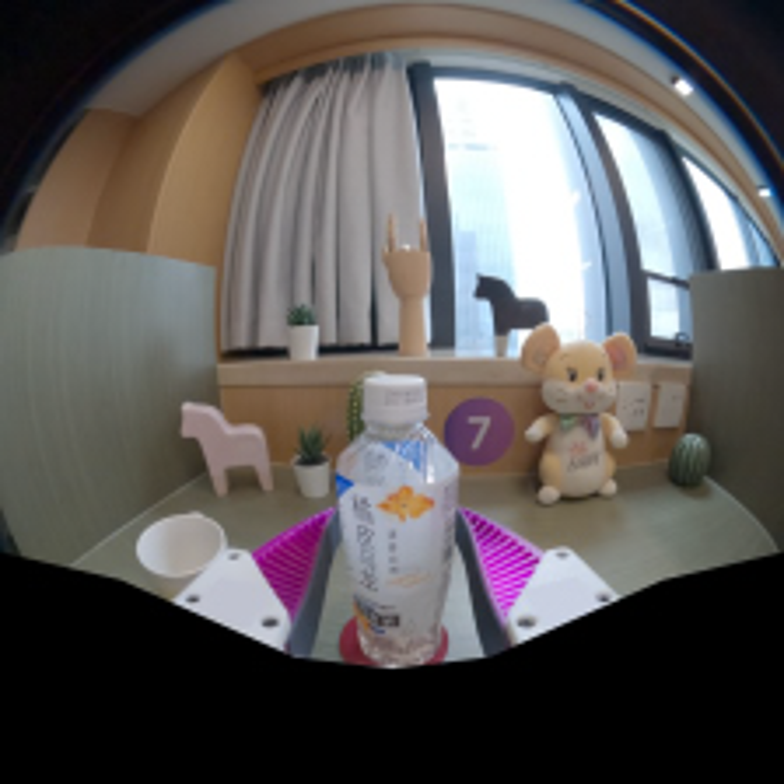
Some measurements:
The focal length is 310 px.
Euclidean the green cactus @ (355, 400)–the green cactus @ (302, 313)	0.208 metres
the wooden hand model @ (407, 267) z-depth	0.548 metres
